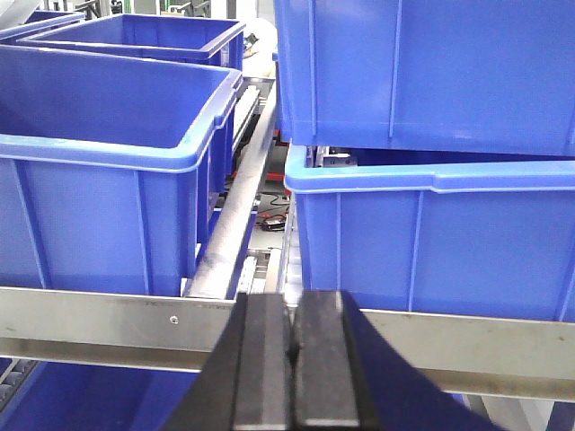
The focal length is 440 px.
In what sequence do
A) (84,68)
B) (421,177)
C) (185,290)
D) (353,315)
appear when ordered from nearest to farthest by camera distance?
(353,315) → (421,177) → (185,290) → (84,68)

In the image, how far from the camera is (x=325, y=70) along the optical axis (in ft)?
1.298

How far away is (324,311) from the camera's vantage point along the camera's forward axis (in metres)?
0.106

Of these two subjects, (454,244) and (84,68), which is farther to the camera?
(84,68)

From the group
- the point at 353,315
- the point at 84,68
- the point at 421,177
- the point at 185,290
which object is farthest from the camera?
the point at 84,68

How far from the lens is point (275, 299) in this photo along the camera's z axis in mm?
111

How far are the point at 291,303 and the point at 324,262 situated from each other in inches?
3.70

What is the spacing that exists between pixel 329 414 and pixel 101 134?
0.723 meters

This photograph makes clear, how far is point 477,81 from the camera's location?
394 millimetres

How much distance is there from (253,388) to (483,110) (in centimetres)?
40.2

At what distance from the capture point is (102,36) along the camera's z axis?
1.036 metres

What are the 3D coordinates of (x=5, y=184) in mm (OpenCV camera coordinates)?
(-230, -14, 365)

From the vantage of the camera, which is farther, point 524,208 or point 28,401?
point 28,401

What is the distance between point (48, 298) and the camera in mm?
441

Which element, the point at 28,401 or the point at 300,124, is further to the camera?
the point at 28,401

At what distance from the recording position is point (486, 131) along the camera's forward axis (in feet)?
1.396

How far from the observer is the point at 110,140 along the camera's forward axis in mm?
683

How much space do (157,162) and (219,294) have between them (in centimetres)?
16.1

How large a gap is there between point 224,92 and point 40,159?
224 millimetres

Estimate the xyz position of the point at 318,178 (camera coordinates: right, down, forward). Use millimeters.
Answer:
(26, -19, 364)

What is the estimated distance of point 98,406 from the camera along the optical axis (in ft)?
2.930

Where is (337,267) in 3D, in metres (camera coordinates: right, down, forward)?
(0.047, 0.062, 0.418)

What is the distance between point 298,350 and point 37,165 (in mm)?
349
